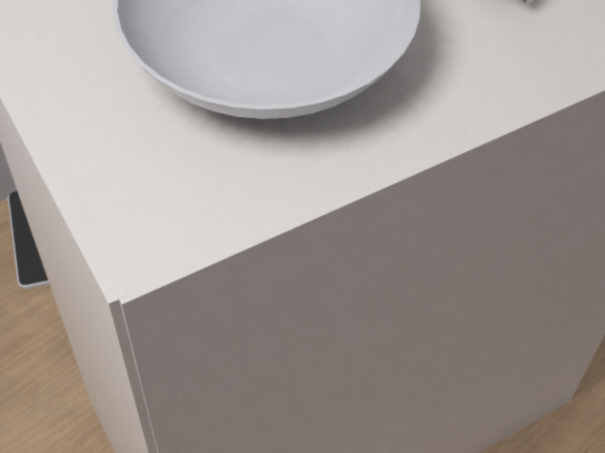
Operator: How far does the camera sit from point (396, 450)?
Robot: It's 954 millimetres away.
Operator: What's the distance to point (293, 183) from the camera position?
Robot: Point (293, 183) sits about 583 millimetres away.
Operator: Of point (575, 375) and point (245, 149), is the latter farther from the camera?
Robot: No.
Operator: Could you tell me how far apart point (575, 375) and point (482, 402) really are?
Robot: Approximately 154 millimetres.
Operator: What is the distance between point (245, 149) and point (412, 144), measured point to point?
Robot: Roughly 102 millimetres.
